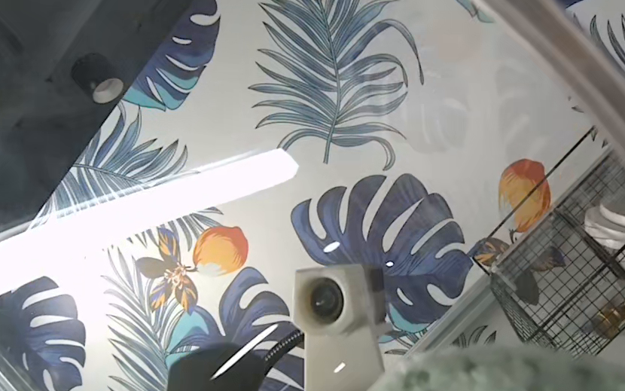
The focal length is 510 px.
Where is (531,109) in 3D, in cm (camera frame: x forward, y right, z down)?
(63.3, 28.9, -10.6)

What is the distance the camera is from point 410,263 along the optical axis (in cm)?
71.2

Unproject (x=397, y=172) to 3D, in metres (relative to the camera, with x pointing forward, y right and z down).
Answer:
(0.716, 0.125, -0.030)

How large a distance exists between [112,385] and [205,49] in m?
0.464

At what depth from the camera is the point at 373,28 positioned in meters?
0.698

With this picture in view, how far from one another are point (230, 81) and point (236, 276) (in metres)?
0.260

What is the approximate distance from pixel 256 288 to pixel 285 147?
0.635 ft

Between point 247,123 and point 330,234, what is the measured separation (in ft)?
0.615

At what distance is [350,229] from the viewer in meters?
0.737

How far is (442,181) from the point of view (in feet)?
2.289

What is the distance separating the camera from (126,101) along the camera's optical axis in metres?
0.733

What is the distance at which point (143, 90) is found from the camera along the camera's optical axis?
0.723 meters

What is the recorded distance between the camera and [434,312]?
714 mm

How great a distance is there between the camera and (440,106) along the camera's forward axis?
0.681m

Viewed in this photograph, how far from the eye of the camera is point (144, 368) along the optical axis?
2.544 feet

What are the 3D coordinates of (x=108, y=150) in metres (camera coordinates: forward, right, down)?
(0.745, -0.260, -0.052)

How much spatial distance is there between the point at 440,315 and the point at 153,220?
1.294 feet
